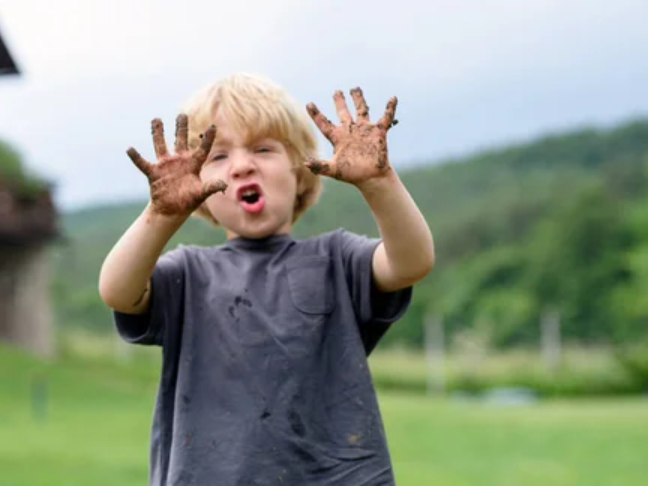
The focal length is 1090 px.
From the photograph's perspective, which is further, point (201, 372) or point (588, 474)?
point (588, 474)

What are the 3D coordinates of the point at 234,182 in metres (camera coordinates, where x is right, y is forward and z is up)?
(-0.17, 2.06, 0.11)

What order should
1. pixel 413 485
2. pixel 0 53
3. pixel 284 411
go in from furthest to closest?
pixel 0 53, pixel 413 485, pixel 284 411

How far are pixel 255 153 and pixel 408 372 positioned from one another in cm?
3569

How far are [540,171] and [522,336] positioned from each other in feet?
76.9

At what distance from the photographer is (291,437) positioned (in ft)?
6.36

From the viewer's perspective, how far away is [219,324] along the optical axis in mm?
2033

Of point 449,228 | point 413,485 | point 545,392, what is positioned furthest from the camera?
point 449,228

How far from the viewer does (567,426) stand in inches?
551

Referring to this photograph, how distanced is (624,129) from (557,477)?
200ft

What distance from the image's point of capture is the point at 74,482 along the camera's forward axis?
7.20 metres

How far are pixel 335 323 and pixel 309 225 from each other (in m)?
1.65

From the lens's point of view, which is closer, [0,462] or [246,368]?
[246,368]

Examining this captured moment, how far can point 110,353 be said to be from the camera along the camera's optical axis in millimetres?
38732

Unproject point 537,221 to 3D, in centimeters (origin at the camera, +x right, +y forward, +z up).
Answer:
(1043, 5352, 106)

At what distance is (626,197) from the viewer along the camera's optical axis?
5323 centimetres

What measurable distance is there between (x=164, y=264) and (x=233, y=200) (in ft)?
0.60

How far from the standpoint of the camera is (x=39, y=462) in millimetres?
8430

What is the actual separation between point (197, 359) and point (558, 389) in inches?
1159

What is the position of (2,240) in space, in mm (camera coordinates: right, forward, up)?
(-5836, 19781, 41)

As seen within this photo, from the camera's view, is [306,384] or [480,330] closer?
[306,384]

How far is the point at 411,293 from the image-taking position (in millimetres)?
2037

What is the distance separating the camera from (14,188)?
751 inches
